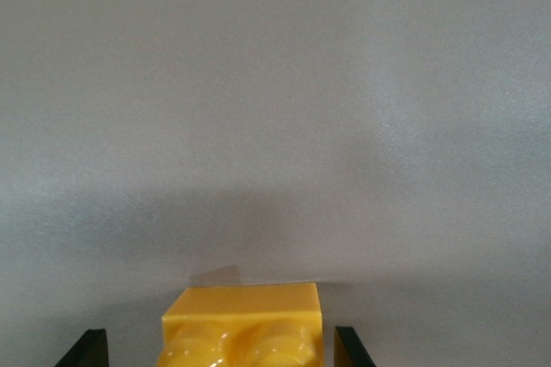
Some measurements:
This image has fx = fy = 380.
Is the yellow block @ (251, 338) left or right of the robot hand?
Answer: right
